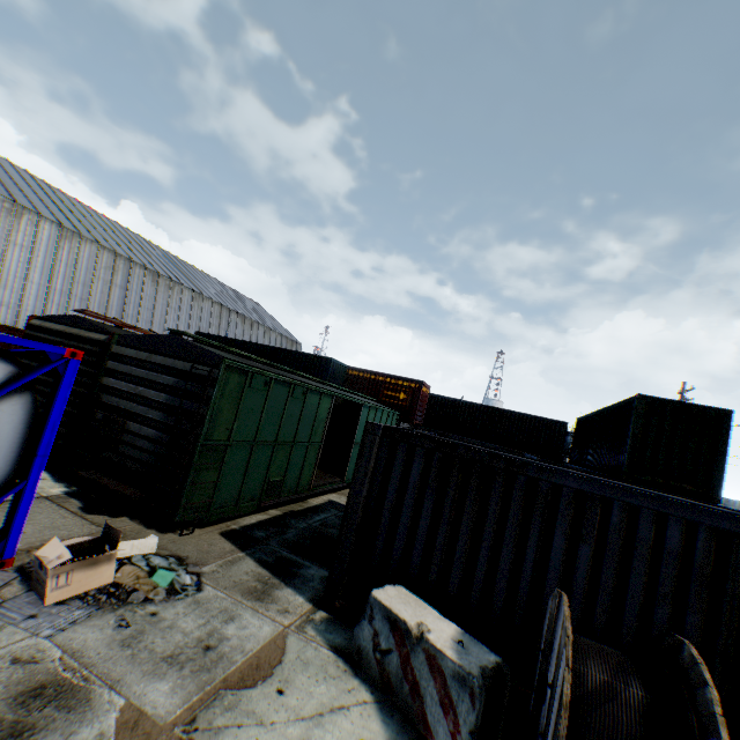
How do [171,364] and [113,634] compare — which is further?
[171,364]

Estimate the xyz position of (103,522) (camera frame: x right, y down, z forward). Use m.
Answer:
(-4.97, 2.83, 6.89)

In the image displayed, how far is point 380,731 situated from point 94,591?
4.00m

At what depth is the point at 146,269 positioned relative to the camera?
3506 centimetres

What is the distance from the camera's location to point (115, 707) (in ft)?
11.1

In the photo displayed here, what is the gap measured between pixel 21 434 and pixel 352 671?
5.32 meters

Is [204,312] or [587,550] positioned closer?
[587,550]

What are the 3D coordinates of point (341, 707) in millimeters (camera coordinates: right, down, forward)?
(-308, 3665, 4023)

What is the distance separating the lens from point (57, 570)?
4.46 meters

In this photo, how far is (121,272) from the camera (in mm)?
32938

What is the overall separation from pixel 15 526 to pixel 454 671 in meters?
5.83

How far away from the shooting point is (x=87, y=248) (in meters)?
30.2

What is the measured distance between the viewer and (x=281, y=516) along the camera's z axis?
9.62 m

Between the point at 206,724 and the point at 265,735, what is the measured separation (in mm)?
558

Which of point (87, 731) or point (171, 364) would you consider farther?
point (171, 364)

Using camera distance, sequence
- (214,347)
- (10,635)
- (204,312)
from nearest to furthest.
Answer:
(10,635)
(214,347)
(204,312)

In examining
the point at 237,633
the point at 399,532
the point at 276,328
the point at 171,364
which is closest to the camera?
the point at 237,633

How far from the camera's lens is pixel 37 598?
452 centimetres

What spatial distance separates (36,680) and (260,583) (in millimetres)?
3032

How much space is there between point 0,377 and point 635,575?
830 centimetres

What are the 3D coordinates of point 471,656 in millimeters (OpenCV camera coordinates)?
(1102, 3118, 4031)

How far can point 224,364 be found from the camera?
7250mm

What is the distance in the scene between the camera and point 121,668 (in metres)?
3.82
